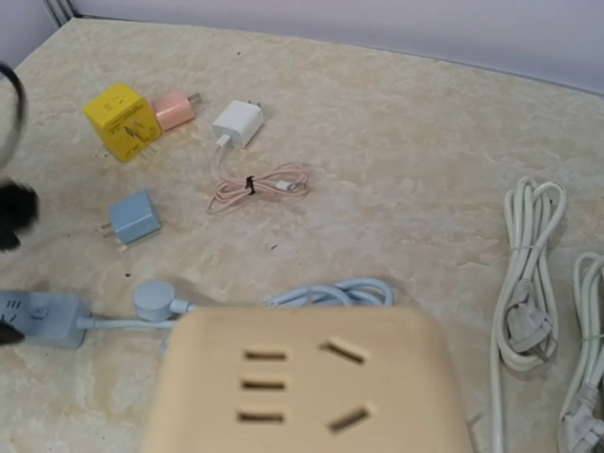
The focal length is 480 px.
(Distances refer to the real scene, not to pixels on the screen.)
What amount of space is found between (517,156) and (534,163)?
0.02 meters

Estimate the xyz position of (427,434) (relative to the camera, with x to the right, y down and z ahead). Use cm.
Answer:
(2.1, 3.3, 7.1)

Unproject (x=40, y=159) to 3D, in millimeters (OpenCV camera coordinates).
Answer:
(-334, -87, 578)

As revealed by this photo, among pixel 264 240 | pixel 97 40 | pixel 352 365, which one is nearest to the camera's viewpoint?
pixel 352 365

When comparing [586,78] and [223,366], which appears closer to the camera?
[223,366]

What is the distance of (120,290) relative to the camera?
0.44 metres

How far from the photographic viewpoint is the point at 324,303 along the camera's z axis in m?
0.39

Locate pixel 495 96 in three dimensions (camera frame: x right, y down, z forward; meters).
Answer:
(0.222, -0.145, 0.505)

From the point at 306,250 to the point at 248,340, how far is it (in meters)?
0.34

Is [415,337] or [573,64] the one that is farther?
[573,64]

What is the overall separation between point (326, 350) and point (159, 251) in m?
0.40

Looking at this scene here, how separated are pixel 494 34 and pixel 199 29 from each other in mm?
422

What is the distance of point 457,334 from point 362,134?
0.24 metres

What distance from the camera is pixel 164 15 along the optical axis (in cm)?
74.0

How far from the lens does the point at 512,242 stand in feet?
1.24

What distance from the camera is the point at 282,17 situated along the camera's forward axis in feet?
2.11

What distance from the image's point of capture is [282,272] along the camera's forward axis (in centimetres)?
42.0

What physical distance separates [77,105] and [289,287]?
1.439 ft

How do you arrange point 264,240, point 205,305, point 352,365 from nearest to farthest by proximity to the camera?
point 352,365 < point 205,305 < point 264,240

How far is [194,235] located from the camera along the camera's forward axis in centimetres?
46.1

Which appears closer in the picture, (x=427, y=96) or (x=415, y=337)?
(x=415, y=337)

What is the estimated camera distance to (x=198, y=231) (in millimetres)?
462

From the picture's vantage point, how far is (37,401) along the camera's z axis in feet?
1.25
